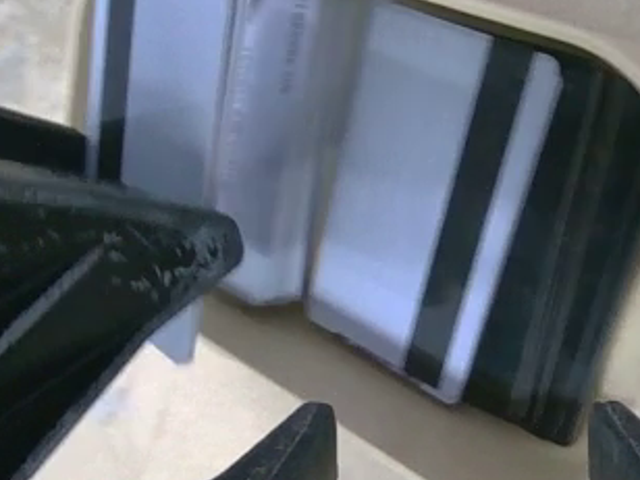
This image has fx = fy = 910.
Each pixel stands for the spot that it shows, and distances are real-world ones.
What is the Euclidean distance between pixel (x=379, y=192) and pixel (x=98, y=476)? ~0.198m.
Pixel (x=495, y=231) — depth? ~0.209m.
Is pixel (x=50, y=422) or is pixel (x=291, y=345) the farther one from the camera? Pixel (x=291, y=345).
